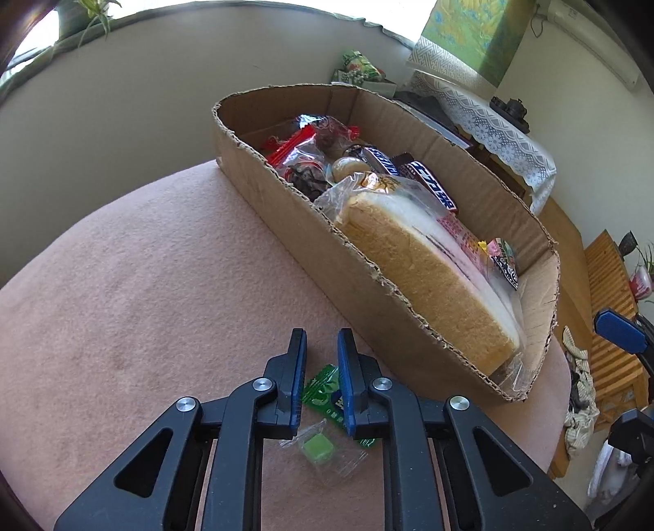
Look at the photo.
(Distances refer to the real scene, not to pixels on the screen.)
Say how far the spot at (x=491, y=226) is from the spot at (x=124, y=150).
approx. 25.7 in
Say how far the spot at (x=191, y=231) is from the spot at (x=307, y=235).
approx. 3.6 in
Say how far the spot at (x=448, y=95) is from the spot at (x=463, y=347).
approx. 42.4 in
Is the spot at (x=463, y=347) in excess of 1.8 in from the lens? Yes or no?
yes
Check which of the spot at (x=191, y=231) and the spot at (x=124, y=150) is farther from the camera.
the spot at (x=124, y=150)
